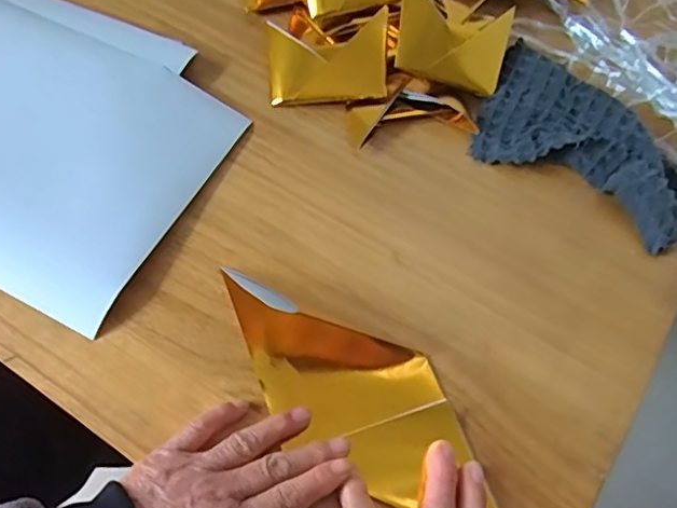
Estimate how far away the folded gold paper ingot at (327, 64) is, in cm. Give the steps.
Edges: (267, 57), (386, 57)
Real span ≈ 9.7 cm
Span in the image = 386 - 267 = 119 px
Focal length ≈ 630 px
Depth = focal length × real span / span in the image = 630 × 9.7 / 119 = 51.4 cm
